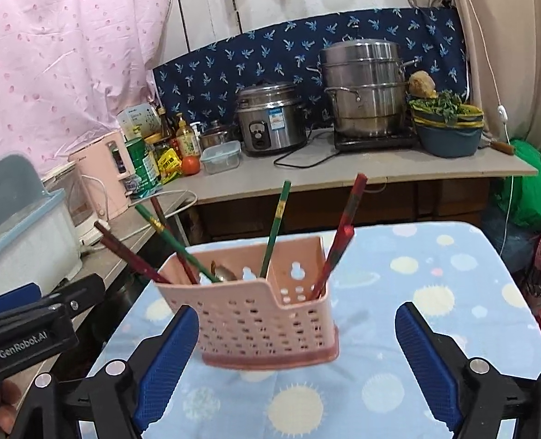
How far does the spot at pixel x=149, y=325 lie from the point of view of this shot? Report lengths in cm. Roughly is fine. Write numbers in words.
forty-four centimetres
Looking at this photo, what's the depth of the spot at pixel x=319, y=421? Report lengths in cm. Roughly is fine. Write numbers in words.
twenty-four centimetres
How far is the spot at pixel x=504, y=357 from where the picture was taken? Report lengths in cm. Roughly is fine. Write numbers in words.
twenty-two centimetres
Work out which of the spot at pixel x=357, y=225 and the spot at pixel x=335, y=324 is closer to the camera.
the spot at pixel x=335, y=324
Say the depth of the spot at pixel x=246, y=153. Report lengths in cm. Roughly is fine. Write numbers in words.
one hundred fourteen centimetres
